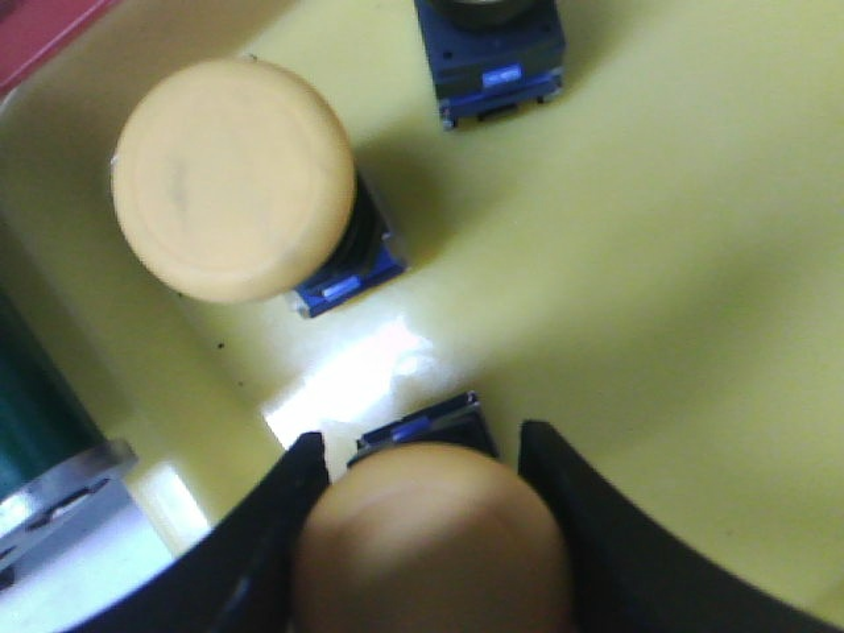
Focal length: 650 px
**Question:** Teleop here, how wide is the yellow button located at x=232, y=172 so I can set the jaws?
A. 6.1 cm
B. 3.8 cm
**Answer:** B.

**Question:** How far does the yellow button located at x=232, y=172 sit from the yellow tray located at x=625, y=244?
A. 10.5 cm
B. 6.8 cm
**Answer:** A.

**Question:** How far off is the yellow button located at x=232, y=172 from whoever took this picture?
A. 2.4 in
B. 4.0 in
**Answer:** B.

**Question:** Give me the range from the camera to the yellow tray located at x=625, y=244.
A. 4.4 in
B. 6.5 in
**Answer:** B.

